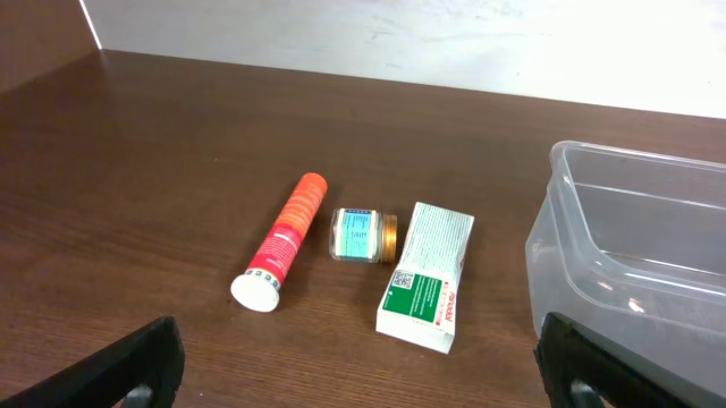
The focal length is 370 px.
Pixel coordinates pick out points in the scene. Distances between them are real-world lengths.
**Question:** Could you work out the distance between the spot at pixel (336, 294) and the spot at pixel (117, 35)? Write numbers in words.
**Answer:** Sixty-three centimetres

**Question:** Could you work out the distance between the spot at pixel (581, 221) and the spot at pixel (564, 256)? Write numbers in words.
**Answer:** Two centimetres

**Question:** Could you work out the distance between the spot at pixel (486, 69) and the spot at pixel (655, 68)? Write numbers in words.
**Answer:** Twenty-three centimetres

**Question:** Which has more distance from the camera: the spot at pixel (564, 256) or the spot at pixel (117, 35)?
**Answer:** The spot at pixel (117, 35)

